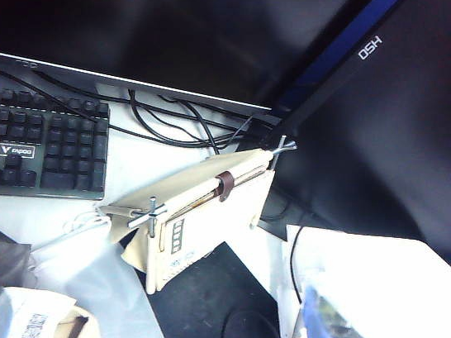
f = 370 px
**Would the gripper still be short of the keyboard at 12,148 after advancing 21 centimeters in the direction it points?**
yep

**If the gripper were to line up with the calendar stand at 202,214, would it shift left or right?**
right

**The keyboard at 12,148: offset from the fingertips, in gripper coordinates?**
left: 22.1 centimeters, down: 16.7 centimeters, forward: 33.3 centimeters

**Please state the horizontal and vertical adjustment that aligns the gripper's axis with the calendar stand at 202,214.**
right: 1.6 centimeters, down: 21.6 centimeters

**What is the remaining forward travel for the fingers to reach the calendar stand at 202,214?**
27.0 centimeters

